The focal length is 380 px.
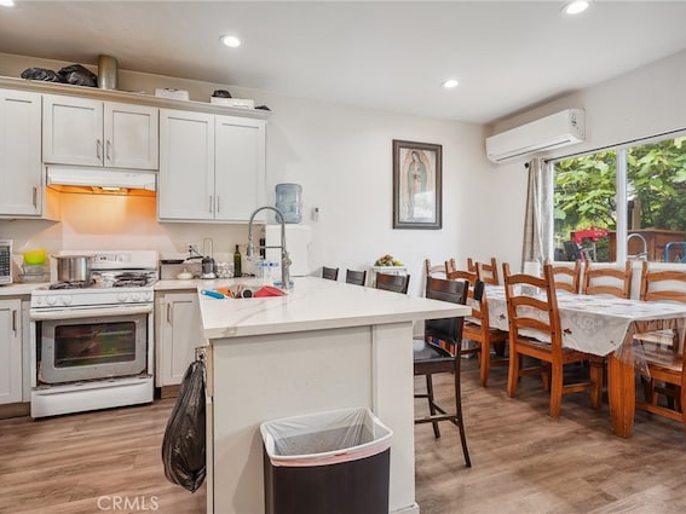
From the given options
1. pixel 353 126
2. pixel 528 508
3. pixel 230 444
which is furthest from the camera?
pixel 353 126

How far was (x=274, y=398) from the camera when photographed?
1302 millimetres

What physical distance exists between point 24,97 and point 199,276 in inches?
72.0

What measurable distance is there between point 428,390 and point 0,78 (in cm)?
360

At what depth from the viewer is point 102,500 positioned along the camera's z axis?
1.67 meters

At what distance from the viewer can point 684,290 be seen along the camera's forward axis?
304cm

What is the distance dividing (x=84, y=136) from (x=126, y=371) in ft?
5.99

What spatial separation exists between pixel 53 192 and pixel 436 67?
131 inches

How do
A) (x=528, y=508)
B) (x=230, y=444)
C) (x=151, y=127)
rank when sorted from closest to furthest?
1. (x=230, y=444)
2. (x=528, y=508)
3. (x=151, y=127)

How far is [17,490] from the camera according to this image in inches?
67.7

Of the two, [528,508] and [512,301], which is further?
[512,301]

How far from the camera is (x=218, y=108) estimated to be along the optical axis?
3.21 metres

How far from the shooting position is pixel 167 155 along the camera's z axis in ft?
10.1

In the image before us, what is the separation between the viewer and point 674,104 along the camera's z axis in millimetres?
3184

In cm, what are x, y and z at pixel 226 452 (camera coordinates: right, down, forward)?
(-39, 65, 124)

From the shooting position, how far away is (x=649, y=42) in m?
2.98

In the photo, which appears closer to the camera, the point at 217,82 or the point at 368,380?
the point at 368,380

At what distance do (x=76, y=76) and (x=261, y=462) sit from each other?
3.12 meters

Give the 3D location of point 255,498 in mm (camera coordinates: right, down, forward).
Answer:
(-300, 830, 1281)

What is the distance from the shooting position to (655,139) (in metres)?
3.37

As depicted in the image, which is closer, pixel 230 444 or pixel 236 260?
pixel 230 444

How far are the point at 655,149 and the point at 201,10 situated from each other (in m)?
3.86

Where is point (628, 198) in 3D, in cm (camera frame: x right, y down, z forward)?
(265, -54, 364)
